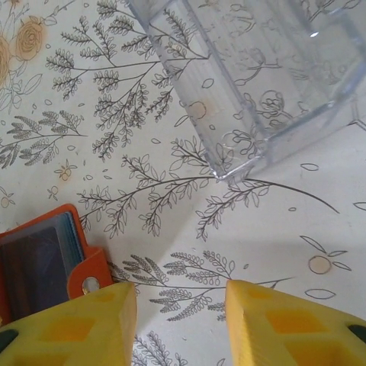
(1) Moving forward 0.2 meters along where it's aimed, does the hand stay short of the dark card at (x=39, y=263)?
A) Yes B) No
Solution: B) No
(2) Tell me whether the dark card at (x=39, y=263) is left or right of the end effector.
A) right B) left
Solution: B) left
